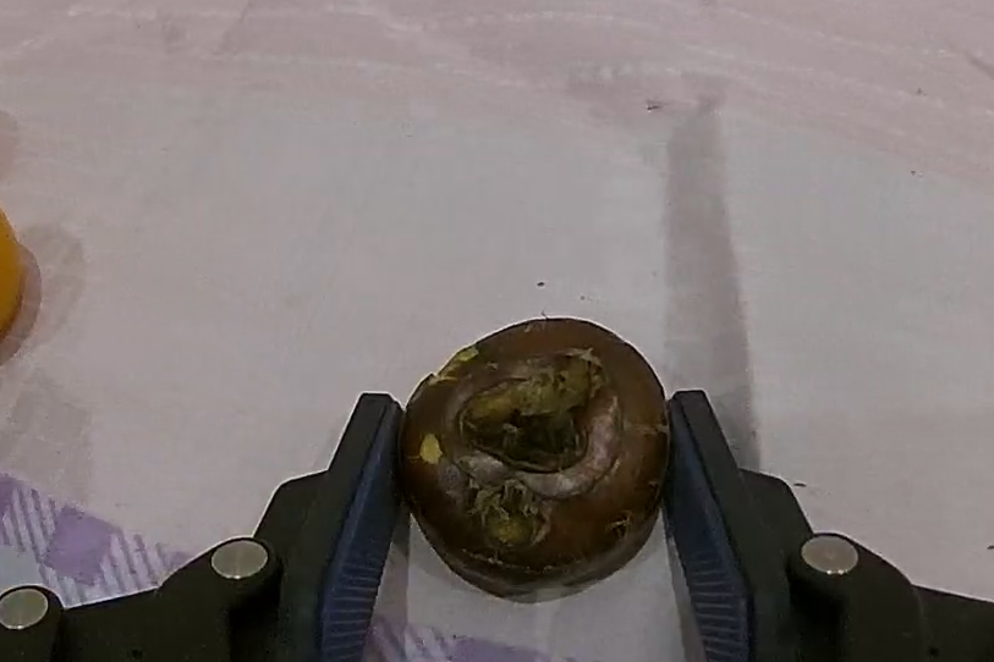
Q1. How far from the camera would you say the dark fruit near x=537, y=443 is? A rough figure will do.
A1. Roughly 10cm.

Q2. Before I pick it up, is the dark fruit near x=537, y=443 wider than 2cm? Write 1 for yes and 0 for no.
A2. 1

